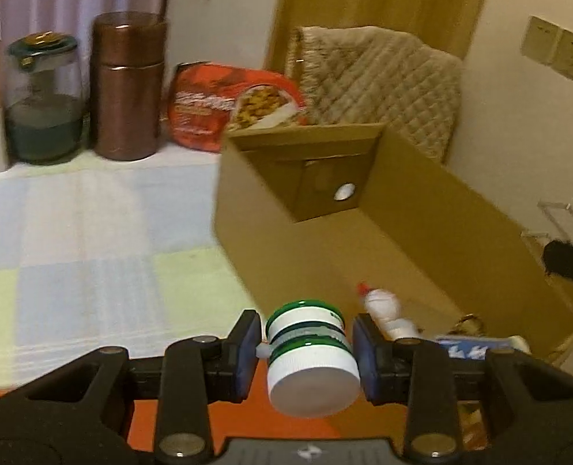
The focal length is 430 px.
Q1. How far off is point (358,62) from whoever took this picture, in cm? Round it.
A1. Approx. 72 cm.

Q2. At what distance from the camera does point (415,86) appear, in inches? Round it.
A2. Approx. 31 in.

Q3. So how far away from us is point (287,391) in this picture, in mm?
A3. Approx. 127 mm.

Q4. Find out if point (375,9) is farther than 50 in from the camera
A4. No.

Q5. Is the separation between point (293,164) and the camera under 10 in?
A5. No.

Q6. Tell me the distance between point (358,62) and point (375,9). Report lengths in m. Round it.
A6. Approx. 0.12 m.

